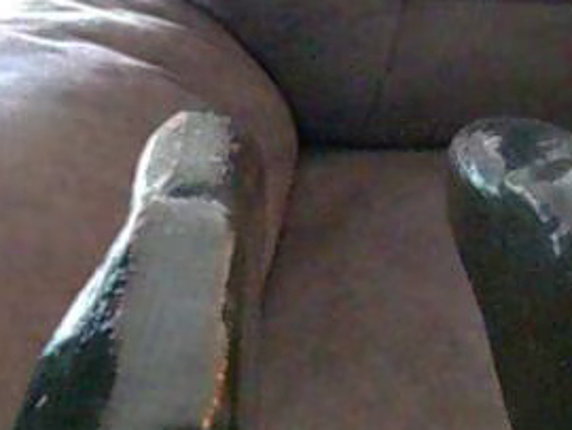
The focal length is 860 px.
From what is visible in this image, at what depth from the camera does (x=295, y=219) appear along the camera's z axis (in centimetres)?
62.9

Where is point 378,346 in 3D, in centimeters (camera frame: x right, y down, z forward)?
(5.3, 7.6, 51.3)

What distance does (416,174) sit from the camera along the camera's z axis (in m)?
0.659

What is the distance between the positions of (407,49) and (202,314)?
0.622 meters

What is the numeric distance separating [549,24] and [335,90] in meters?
0.171

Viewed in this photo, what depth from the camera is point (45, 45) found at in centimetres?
57.3

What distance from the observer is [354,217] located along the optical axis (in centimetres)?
61.9

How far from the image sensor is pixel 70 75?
546 mm

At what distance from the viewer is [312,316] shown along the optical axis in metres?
0.540

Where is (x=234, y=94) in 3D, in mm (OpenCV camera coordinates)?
(-40, -91, 627)

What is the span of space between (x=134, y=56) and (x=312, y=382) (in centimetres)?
25.9

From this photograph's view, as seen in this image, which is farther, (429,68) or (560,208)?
(429,68)

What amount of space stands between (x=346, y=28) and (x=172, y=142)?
0.590 m

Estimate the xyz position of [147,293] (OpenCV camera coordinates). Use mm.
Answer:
(-10, 6, 64)

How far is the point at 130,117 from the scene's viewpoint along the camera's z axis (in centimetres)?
53.3

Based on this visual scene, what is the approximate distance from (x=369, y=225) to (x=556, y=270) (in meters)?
0.540

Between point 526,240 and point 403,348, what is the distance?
44.2 centimetres

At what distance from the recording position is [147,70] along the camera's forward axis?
584mm

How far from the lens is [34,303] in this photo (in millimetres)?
399
